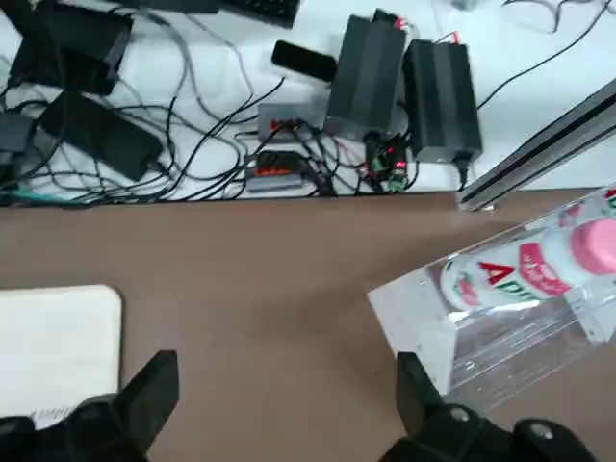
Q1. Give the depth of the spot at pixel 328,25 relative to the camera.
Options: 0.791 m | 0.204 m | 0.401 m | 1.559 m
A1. 0.791 m

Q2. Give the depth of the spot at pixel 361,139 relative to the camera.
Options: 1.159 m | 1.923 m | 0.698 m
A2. 0.698 m

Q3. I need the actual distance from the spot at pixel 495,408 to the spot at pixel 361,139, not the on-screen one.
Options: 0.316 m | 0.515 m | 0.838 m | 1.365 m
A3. 0.515 m

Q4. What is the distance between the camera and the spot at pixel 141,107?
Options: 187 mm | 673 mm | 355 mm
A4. 673 mm

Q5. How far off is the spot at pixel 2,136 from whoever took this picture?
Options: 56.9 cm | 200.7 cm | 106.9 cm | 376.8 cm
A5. 56.9 cm

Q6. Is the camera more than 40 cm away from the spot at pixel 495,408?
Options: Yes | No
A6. Yes

